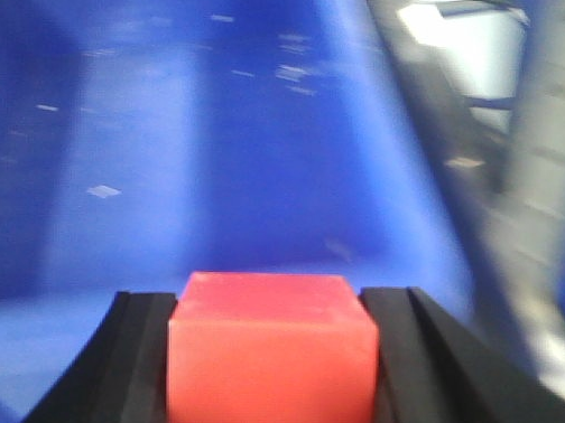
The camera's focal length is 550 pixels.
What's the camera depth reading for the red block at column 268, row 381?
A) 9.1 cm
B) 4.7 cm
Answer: A) 9.1 cm
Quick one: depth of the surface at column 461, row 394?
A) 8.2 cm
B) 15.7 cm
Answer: A) 8.2 cm
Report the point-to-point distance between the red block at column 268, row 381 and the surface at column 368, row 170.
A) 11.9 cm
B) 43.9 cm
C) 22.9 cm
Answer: C) 22.9 cm
